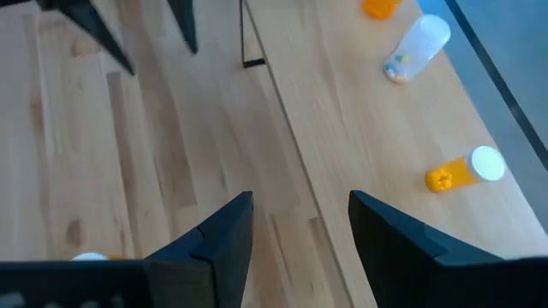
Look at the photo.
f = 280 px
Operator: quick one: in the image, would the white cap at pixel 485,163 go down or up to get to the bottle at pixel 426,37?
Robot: up
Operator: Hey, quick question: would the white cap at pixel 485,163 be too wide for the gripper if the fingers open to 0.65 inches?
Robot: yes
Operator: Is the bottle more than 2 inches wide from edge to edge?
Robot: no
